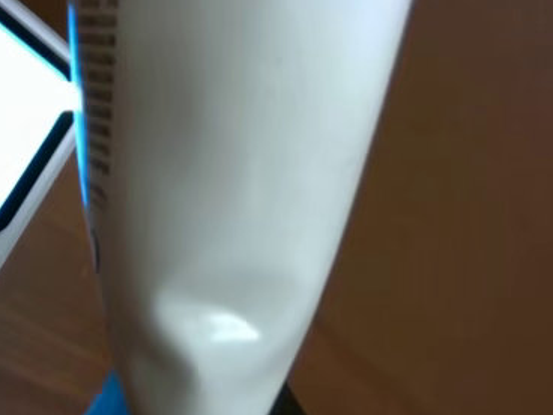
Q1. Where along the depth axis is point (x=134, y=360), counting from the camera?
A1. 2.5 inches.

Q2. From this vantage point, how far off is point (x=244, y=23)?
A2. 2.1 inches.

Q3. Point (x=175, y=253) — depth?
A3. 2.4 inches.

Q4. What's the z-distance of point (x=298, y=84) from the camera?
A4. 2.3 inches.

